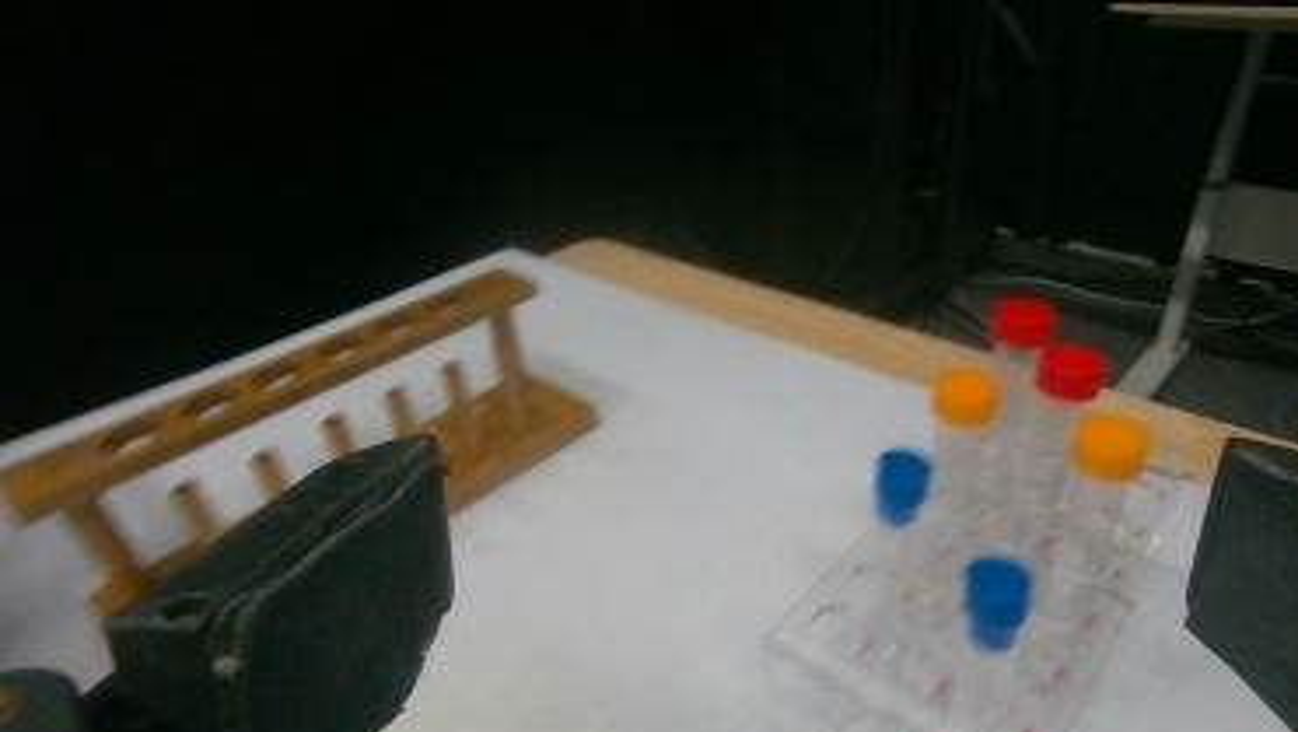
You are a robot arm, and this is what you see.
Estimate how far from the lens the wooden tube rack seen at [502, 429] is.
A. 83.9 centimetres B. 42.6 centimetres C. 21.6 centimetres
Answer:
B
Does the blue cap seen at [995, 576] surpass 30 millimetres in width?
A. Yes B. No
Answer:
B
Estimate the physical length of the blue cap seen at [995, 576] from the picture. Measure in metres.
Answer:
0.022 metres
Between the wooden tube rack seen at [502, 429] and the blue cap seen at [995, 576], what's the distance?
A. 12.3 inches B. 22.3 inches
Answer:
A
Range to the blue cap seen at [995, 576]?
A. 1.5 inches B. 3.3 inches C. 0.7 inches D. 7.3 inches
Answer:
D
